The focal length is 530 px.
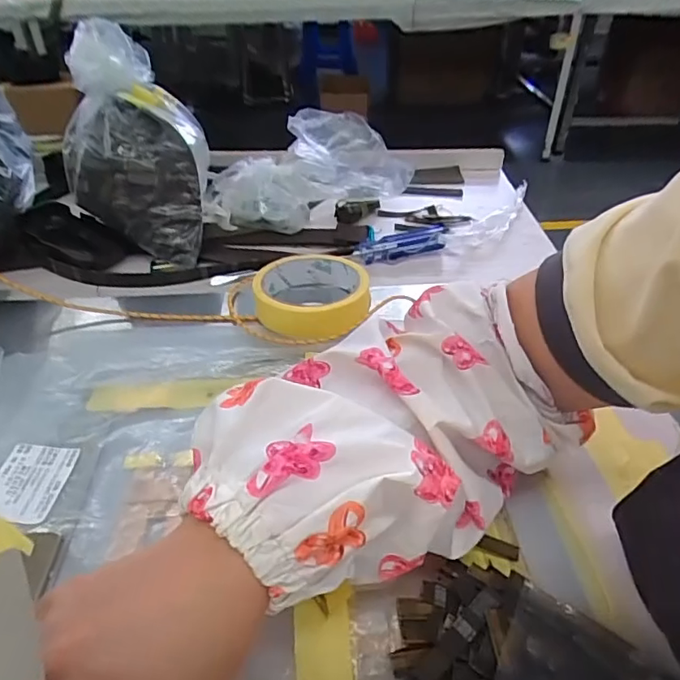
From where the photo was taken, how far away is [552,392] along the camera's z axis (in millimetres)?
277

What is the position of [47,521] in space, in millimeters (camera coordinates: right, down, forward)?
(-159, 99, 289)

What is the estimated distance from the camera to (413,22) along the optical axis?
252.2cm

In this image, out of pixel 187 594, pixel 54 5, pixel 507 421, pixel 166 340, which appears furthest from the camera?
pixel 54 5

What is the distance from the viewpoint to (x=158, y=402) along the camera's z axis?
1.175 ft

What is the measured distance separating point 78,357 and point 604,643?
1.196ft

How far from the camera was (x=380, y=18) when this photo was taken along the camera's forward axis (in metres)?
2.524

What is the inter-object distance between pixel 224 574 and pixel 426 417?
104mm

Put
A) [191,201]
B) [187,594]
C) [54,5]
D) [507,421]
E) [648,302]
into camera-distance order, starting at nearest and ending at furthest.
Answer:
[187,594], [648,302], [507,421], [191,201], [54,5]

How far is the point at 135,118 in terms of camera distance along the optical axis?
1.575 feet

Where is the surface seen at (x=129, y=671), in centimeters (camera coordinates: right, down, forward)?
(-6.6, 10.4, 16.6)

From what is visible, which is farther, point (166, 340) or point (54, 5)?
point (54, 5)

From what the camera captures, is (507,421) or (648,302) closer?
(648,302)

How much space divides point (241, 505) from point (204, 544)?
0.019m

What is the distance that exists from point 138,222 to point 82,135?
3.36 inches

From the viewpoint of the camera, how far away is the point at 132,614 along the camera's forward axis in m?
0.179

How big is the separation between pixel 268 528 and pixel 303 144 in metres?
0.447

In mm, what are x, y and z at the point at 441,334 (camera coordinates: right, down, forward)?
(51, -3, 267)

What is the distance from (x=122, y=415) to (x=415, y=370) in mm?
202

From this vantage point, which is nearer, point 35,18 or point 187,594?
point 187,594

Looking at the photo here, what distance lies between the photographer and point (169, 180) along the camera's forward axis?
0.468 metres

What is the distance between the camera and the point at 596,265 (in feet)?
0.799

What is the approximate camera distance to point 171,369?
1.241ft
